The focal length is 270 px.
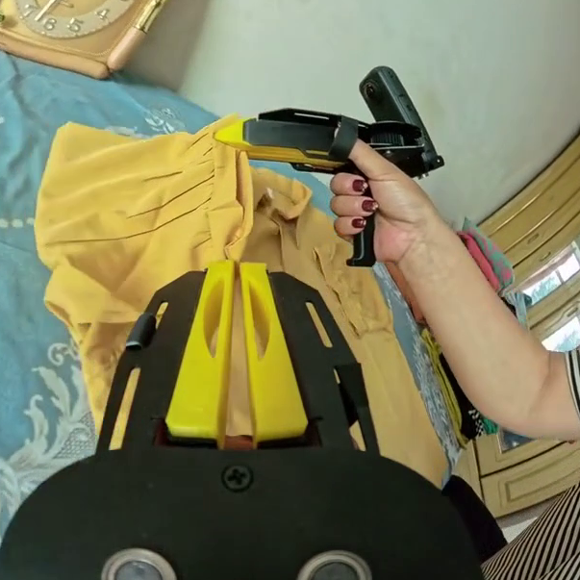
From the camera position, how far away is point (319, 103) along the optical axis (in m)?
0.731

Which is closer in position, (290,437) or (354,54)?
(290,437)

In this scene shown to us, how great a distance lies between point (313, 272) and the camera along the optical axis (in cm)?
55.9

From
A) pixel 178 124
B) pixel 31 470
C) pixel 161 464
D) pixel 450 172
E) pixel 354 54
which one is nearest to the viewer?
pixel 161 464

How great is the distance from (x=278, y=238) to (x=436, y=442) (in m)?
0.670

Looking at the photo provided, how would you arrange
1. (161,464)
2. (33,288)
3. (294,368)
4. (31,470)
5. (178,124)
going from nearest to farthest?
(161,464) < (294,368) < (31,470) < (33,288) < (178,124)

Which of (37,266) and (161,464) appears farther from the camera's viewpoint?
(37,266)

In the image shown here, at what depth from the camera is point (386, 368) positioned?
591 millimetres

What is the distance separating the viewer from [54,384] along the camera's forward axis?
15.3cm

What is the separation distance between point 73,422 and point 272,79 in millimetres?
860

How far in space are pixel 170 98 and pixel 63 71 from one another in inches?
10.73

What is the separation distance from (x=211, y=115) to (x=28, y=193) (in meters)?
0.569

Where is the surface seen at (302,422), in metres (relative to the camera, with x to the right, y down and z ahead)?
(0.004, 0.034, 0.066)

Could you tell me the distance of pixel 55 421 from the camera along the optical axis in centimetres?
14.0

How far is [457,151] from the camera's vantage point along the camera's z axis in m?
1.073

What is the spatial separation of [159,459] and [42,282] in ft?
0.786

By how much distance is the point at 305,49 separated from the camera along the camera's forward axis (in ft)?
1.860

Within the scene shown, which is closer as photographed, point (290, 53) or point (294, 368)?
point (294, 368)

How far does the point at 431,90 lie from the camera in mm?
766

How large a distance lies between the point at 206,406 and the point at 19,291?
9.12 inches

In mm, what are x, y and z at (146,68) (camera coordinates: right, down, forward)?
(-340, -570, 473)

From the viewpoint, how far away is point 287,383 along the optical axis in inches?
2.96

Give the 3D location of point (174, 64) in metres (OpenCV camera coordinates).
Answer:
(-0.270, -0.583, 0.497)
